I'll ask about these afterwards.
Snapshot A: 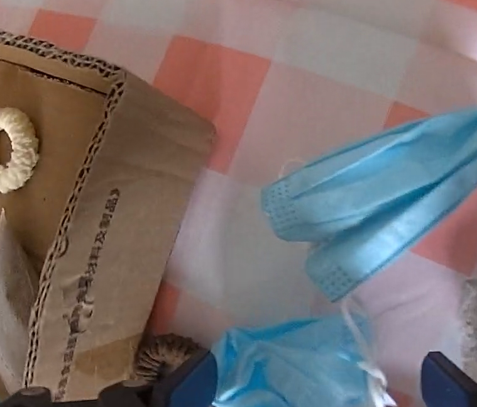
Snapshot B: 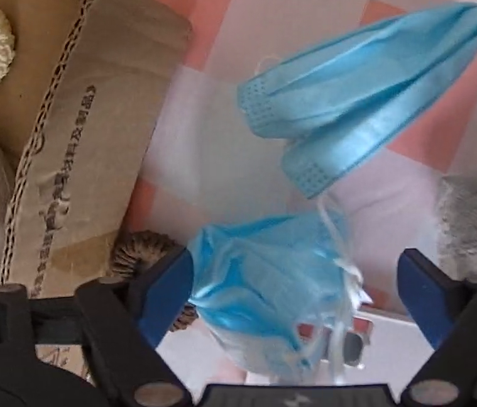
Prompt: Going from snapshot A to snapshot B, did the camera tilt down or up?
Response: Down

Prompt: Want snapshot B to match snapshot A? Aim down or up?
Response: Up

